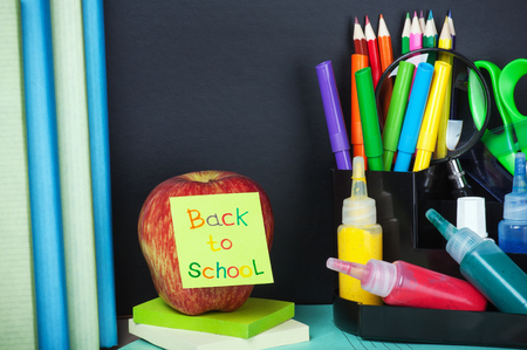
**Question:** 20 cm: is the magnifying glass wider than that?
**Answer:** no

**Question:** Width of the yellow glue bottle at 358,237 please. Report lengths in cm. Number only.
**Answer:** 2.7

**Question:** Do you know how wide the pink glue bottle at 412,285 is? Report lengths in cm. Number only.
**Answer:** 2.3

**Question:** The red apple width? Report lengths in cm. Number only.
**Answer:** 8.0

**Question:** Please tell me how long the green sticky note at 218,320 is. Report lengths in cm. Number only.
**Answer:** 9.6

**Question:** How much is the distance from the magnifying glass at 457,101 to the yellow glue bottle at 358,237? Report lengths in cm. Number only.
**Answer:** 13.3

